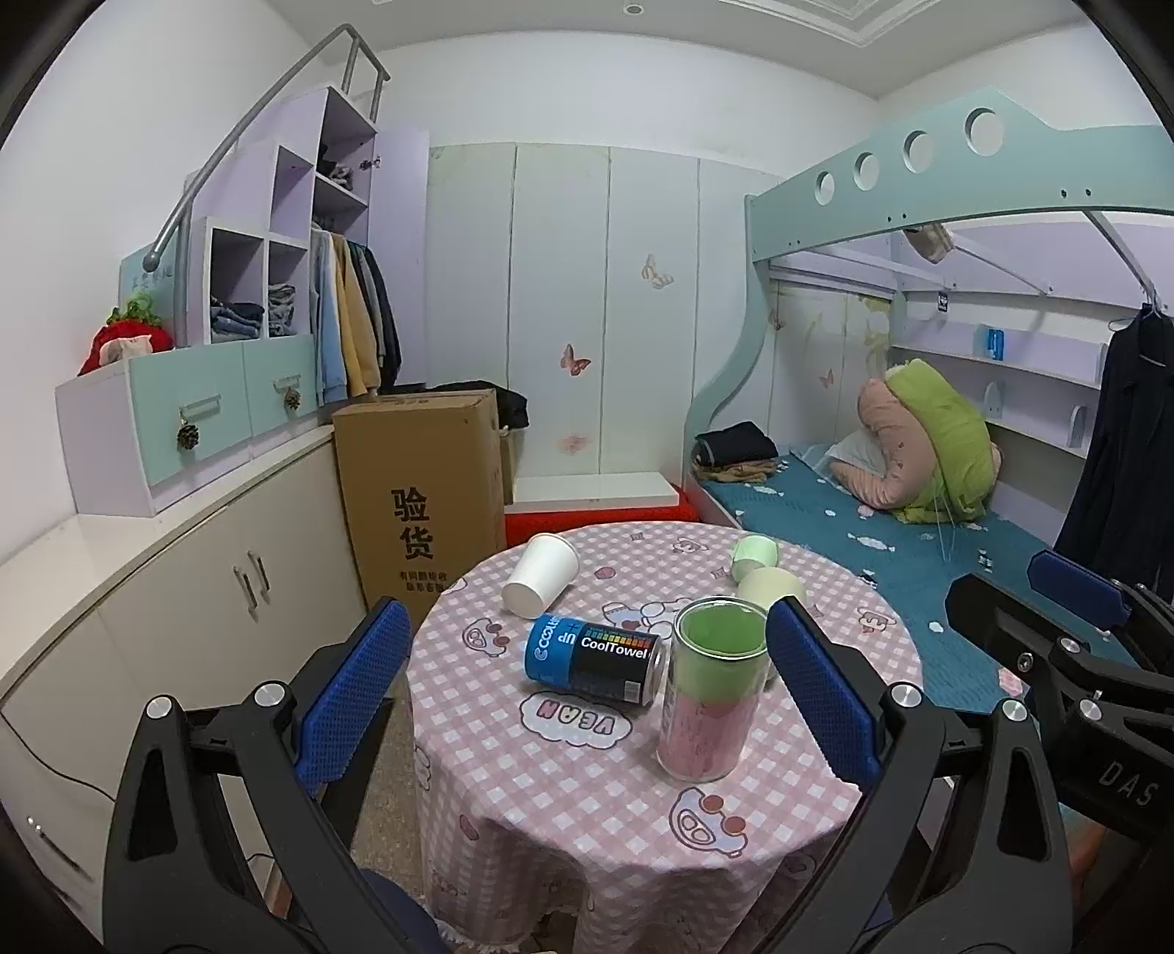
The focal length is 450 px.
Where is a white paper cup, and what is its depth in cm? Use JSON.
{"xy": [548, 564], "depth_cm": 49.9}
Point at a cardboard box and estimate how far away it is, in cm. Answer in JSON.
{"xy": [417, 459], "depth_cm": 114.3}
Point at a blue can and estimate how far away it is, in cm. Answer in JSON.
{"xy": [569, 654], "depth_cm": 35.1}
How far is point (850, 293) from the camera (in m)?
1.816
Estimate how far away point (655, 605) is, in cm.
51.0
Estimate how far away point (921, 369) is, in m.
1.403
